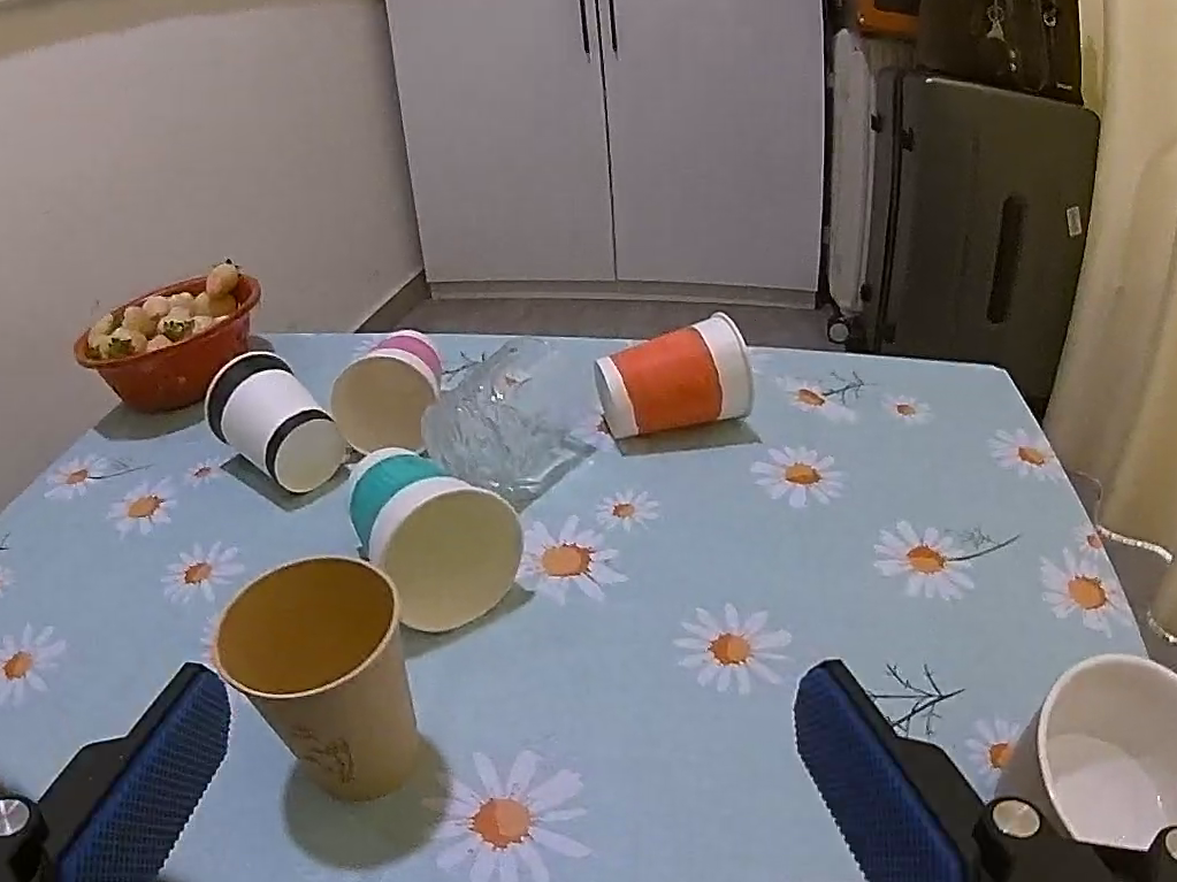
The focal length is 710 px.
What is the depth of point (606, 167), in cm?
153.9
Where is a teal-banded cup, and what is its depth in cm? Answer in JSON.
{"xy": [442, 536], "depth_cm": 32.5}
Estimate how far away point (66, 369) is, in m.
0.820
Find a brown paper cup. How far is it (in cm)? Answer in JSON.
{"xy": [307, 639], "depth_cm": 27.6}
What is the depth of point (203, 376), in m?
0.567
